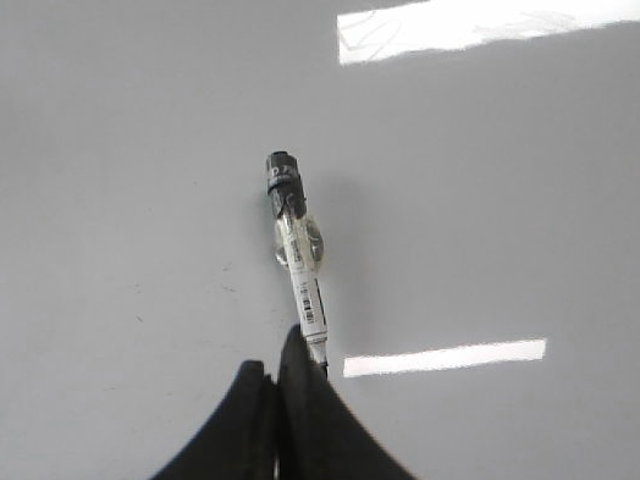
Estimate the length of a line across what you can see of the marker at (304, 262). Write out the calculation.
Physical size ≈ 2.4 cm
Edge pixels: (283, 265), (322, 260)
Apparent size = √((322 - 283)² + (265 - 260)²) = 39 px
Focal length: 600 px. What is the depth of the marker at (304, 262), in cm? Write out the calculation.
Distance = focal length × physical size / apparent size = 600 × 2.4 / 39 = 36.9 cm
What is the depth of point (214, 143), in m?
0.392
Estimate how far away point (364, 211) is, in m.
0.380
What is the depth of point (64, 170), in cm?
38.8
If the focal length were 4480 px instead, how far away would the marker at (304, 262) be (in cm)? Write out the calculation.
Distance = focal length × physical size / apparent size = 4480 × 2.4 / 39 = 275.7 cm
